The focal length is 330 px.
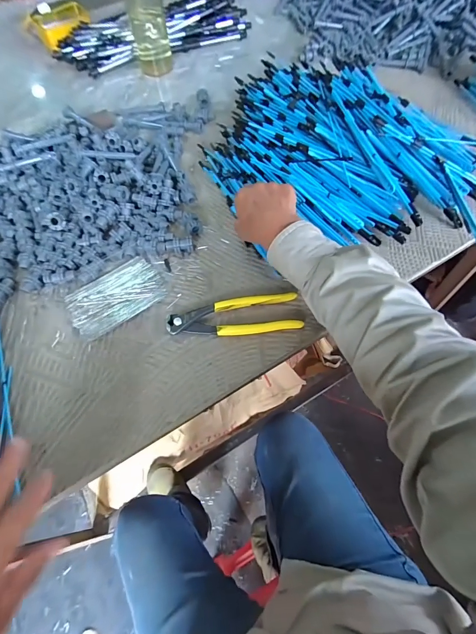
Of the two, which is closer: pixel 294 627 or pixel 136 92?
pixel 294 627

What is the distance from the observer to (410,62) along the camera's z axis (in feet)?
2.186

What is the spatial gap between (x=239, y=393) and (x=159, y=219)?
1.970 ft

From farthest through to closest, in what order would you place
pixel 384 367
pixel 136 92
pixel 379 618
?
pixel 136 92
pixel 379 618
pixel 384 367

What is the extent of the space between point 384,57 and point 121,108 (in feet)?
1.774

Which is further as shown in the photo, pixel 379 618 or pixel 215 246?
pixel 215 246

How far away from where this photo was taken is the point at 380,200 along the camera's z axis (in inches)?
17.96

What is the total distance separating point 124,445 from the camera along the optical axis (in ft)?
1.181

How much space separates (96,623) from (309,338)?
99.1cm

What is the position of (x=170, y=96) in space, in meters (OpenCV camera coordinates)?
(-0.147, -0.482, 0.729)

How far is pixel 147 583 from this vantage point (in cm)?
45.4

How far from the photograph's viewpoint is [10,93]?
687 millimetres

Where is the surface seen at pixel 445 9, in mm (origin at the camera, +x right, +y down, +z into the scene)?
(427, -633, 687)

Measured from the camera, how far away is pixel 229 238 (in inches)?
19.38

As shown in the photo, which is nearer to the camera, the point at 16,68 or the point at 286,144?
the point at 286,144

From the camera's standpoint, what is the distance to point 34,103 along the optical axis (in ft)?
2.271

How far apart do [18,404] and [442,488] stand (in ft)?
1.368

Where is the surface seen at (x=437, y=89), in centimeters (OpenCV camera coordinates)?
(37.8, -43.1, 63.3)

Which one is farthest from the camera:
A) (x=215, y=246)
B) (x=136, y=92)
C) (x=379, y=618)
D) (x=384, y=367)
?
(x=136, y=92)

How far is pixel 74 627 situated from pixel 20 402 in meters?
0.859

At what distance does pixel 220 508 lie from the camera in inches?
37.83

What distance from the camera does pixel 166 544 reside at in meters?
0.473

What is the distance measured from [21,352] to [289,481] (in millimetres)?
438
